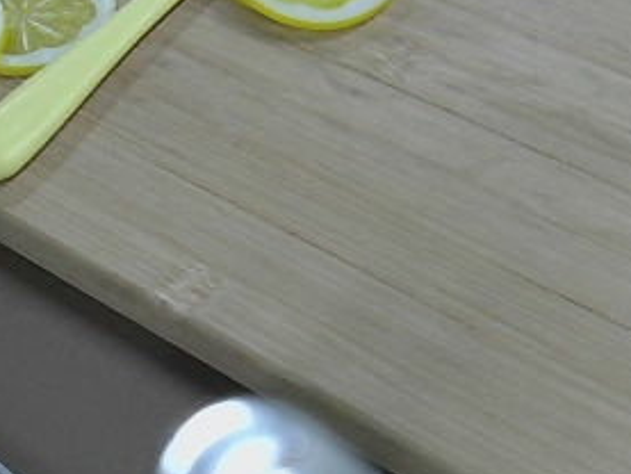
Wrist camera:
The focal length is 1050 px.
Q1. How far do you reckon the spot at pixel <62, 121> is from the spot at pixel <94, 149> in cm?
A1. 1.3 cm.

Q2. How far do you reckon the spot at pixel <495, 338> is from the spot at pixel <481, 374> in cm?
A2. 1.2 cm.

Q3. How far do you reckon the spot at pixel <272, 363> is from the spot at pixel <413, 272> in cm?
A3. 4.9 cm.

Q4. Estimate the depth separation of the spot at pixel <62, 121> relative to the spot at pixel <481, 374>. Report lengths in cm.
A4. 4.5 cm.

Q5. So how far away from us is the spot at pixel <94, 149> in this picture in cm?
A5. 32.0 cm.

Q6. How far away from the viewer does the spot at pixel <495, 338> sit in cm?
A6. 28.3 cm.

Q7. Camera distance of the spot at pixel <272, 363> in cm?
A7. 27.6 cm.

